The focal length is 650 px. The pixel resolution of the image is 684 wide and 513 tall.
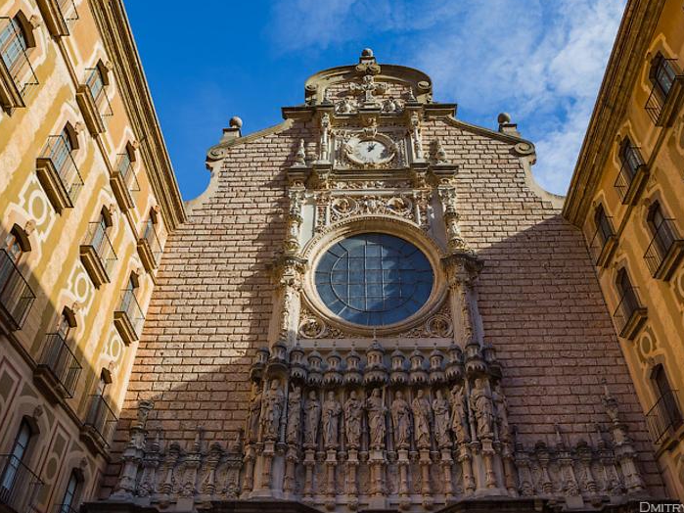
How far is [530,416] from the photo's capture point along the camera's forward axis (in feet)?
48.5

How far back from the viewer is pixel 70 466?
12975mm

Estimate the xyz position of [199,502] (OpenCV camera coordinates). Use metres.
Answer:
(-2.91, 5.01, 13.40)

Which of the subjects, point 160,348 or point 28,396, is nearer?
point 28,396

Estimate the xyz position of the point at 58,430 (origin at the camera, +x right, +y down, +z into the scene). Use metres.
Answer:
(-5.41, 3.31, 12.59)

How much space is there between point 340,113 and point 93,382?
11.7 meters

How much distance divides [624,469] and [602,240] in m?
6.13

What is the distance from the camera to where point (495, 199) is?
19095 millimetres

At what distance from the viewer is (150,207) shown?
18.0 metres

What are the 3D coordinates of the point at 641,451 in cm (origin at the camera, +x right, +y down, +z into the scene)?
(645, 420, 1399)

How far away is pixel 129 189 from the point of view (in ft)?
54.8

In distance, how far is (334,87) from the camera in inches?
895

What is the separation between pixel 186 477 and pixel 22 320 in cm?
500

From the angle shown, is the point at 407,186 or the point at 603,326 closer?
the point at 603,326

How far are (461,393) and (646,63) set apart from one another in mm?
8470

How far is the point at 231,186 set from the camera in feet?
65.6

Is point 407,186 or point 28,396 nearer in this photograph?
point 28,396

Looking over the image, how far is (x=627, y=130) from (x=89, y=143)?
12.5m

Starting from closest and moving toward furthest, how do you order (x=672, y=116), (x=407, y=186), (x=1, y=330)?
(x=1, y=330)
(x=672, y=116)
(x=407, y=186)

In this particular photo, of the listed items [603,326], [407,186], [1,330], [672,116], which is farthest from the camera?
[407,186]

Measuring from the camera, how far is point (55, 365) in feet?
40.6

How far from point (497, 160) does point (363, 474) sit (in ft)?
35.7

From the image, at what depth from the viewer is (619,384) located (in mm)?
15179
